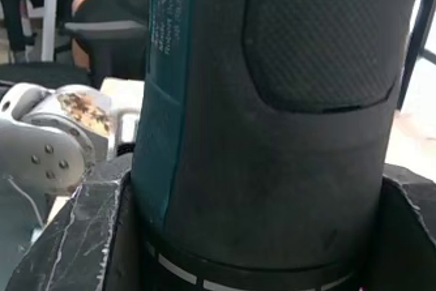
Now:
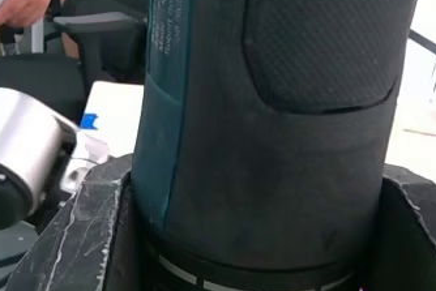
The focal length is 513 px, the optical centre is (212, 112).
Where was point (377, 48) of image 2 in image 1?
on the gripper
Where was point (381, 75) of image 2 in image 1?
on the gripper
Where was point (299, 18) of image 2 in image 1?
on the gripper
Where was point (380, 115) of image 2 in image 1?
on the gripper
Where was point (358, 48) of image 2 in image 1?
on the gripper
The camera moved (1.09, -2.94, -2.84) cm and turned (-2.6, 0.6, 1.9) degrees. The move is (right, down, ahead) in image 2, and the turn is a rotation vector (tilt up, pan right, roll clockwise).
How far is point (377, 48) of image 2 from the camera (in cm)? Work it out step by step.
Match in image 1: it moves with the camera, so can't triangulate
Depth by eye ~ 6.3 cm
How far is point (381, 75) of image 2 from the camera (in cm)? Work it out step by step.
Match in image 1: it moves with the camera, so can't triangulate
Depth by eye ~ 6.5 cm
